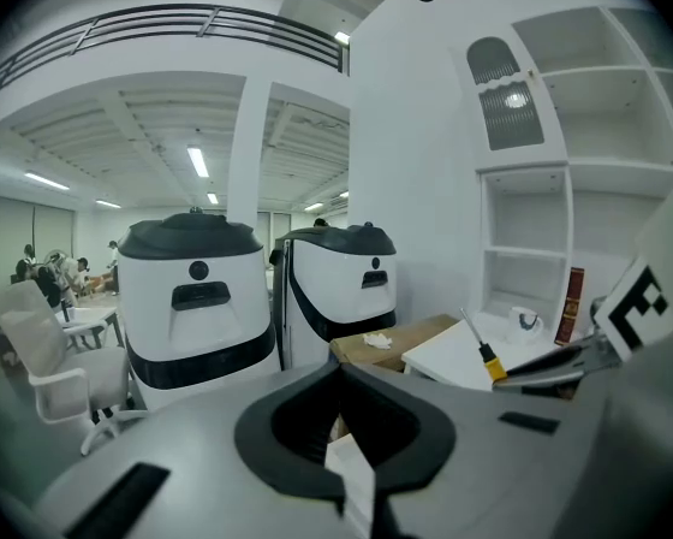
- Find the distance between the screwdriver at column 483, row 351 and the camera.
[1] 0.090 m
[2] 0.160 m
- 2
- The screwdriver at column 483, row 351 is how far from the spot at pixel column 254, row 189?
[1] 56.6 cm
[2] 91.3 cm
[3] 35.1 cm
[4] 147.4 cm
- 4
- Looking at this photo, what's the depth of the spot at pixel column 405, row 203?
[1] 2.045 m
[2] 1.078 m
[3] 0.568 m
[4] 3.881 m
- 2
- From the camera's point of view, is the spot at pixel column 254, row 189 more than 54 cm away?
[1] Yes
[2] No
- 1
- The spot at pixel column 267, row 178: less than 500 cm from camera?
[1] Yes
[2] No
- 1
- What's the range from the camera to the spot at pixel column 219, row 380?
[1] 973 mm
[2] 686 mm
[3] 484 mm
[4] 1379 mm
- 3
